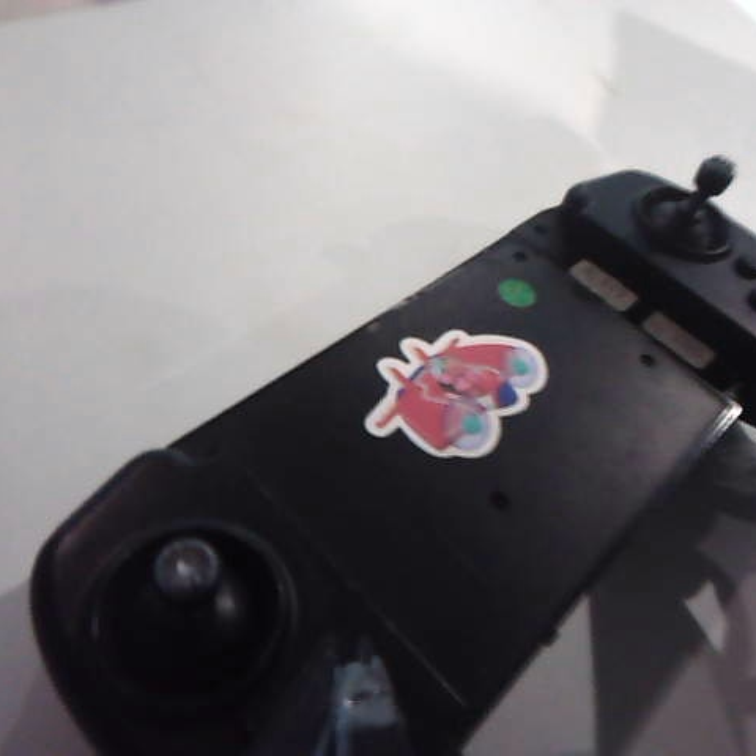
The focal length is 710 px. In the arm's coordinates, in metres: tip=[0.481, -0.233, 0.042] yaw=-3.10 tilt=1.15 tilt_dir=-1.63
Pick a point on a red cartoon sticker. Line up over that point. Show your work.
Red cartoon sticker: at (452, 389)
Where the gripper would land: (290, 746)
Offset right in the picture ≈ 0.025 m
Offset up in the picture ≈ 0.071 m
Picture right, in the arm's axes = (cos(yaw), sin(yaw)) = (cos(-3.10), sin(-3.10)) = (-0.999, -0.042)
Picture up, in the arm's axes = (-sin(yaw), cos(yaw)) = (0.042, -0.999)
Move = offset right · picture right + offset up · picture up = 0.025 · (-0.999, -0.042) + 0.071 · (0.042, -0.999) = (-0.022, -0.072) m
Goal = tip + move = (0.481, -0.233) + (-0.022, -0.072) = (0.459, -0.305) m
Length of the move = √((-0.022)² + (-0.072)²) = 0.075 m
Lined up before moving (within 0.02 m)? 0.075 ≥ 0.02, so no
